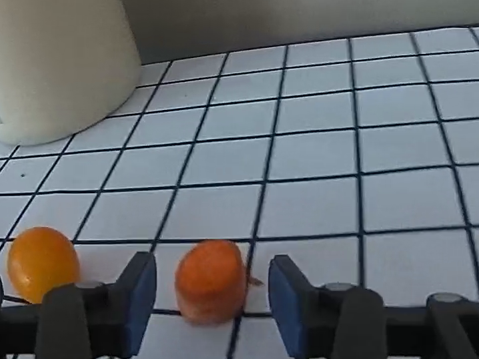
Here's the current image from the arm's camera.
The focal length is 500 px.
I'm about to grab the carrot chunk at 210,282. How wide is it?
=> approximately 0.027 m
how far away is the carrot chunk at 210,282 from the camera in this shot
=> approximately 0.175 m
